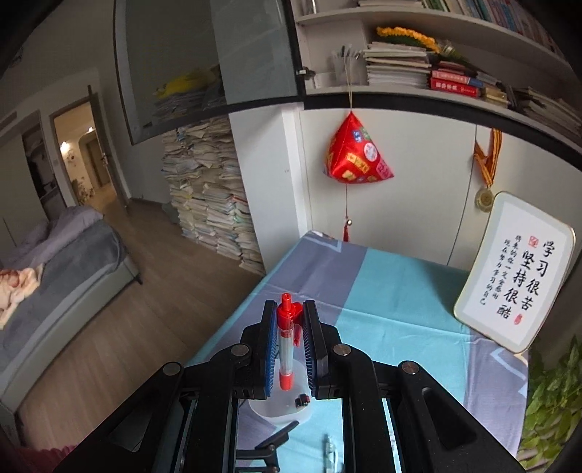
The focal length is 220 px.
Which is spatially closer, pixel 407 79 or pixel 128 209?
pixel 407 79

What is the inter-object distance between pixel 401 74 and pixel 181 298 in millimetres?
1407

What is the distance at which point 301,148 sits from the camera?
679mm

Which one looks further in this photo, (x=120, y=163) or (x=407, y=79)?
(x=120, y=163)

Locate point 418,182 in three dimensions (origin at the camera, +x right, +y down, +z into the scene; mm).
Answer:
(358, -184, 530)

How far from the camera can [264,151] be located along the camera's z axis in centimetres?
69.1

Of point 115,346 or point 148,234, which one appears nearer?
point 115,346

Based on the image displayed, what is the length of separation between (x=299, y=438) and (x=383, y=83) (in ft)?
2.59

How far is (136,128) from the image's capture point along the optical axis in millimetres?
279

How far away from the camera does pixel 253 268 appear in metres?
1.26

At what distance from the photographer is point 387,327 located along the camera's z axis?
13.28 inches

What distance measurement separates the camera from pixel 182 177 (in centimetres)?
122.6

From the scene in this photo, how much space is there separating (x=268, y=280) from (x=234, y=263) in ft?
3.06

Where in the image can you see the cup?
(280,404)

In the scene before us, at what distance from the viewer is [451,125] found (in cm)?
38.7

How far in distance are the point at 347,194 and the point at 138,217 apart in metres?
2.60

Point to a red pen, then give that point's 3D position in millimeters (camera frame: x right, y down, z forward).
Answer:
(286, 346), at (-2, 54, 117)

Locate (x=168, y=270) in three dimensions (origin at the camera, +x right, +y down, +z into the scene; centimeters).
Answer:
(-83.1, 14.8, 137.9)

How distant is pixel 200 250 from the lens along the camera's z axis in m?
1.51
